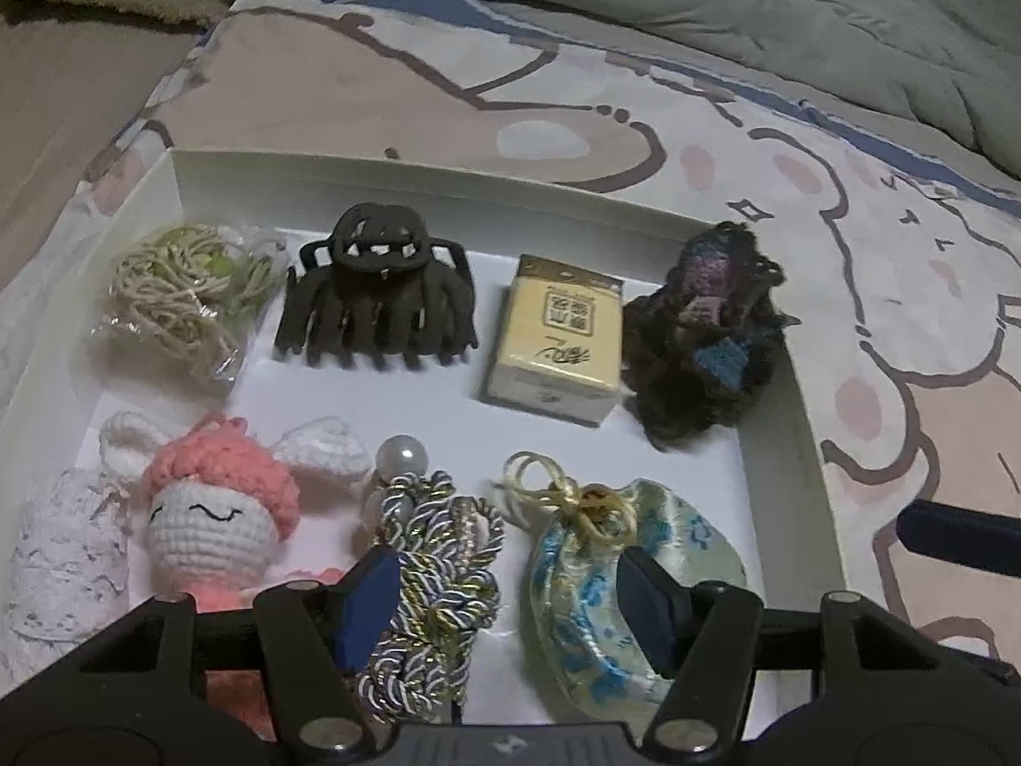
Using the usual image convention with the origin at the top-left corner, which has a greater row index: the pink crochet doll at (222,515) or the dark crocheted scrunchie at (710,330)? The pink crochet doll.
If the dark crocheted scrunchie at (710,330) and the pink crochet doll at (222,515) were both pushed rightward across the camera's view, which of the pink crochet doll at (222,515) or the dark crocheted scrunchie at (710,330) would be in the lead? The dark crocheted scrunchie.
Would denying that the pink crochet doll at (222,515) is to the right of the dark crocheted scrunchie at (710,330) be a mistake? No.
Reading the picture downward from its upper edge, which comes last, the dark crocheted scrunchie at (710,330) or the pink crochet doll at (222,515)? The pink crochet doll.
